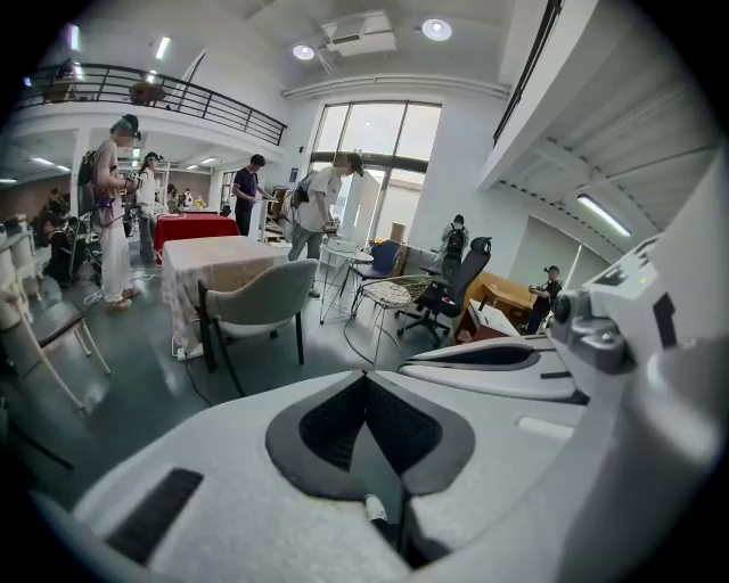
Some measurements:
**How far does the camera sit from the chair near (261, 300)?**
0.53 m

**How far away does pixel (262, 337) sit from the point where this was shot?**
1.17 m

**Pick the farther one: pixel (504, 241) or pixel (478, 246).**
pixel (504, 241)

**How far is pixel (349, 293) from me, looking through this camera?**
2.34 m

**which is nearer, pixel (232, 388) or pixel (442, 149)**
pixel (232, 388)

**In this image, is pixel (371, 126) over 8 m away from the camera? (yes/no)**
no

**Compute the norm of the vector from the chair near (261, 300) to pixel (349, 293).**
1.82 m

